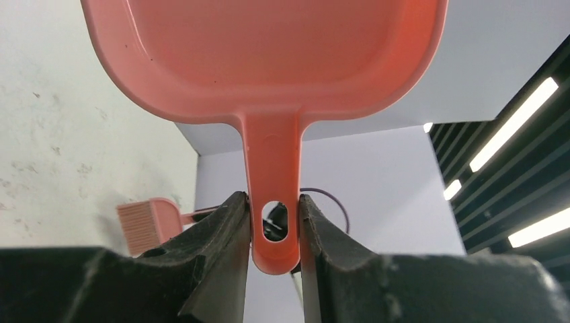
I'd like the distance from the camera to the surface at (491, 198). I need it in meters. About 2.419 meters.
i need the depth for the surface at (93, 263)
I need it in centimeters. That's 3.2 centimeters.
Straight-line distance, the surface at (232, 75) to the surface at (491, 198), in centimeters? About 290.9 centimeters apart.
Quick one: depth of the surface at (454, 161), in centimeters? Depth: 286.9 centimeters.
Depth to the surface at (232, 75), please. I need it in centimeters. Roughly 13.7 centimeters from the viewpoint.
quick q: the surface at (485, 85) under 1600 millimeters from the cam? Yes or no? Yes
